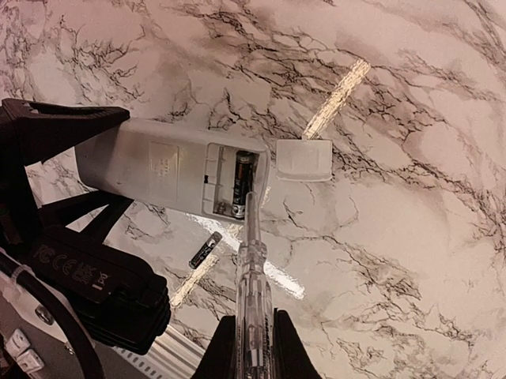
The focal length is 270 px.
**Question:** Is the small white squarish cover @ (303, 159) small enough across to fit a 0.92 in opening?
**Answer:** no

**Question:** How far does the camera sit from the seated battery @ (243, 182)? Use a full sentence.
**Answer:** Relative to the camera, the seated battery @ (243, 182) sits at a depth of 15.6 cm.

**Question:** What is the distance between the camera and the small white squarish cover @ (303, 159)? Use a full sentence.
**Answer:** The distance between the lens and the small white squarish cover @ (303, 159) is 23.4 cm.

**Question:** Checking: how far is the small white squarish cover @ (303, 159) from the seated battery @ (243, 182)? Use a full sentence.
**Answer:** In the real scene, the small white squarish cover @ (303, 159) and the seated battery @ (243, 182) are separated by 9.6 cm, point to point.

